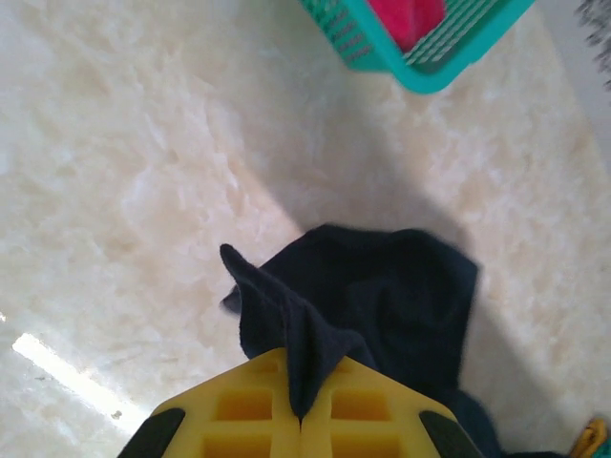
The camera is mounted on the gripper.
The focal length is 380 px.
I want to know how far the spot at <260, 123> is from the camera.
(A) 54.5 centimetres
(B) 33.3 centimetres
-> (B) 33.3 centimetres
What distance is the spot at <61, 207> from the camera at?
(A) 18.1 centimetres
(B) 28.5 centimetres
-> (B) 28.5 centimetres
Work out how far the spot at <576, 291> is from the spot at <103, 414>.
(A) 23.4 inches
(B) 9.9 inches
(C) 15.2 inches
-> (A) 23.4 inches
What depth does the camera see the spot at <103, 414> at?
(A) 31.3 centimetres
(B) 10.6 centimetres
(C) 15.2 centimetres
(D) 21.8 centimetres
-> (A) 31.3 centimetres
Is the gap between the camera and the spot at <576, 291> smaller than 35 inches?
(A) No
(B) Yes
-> (B) Yes
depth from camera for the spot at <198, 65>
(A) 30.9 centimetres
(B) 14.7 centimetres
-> (A) 30.9 centimetres
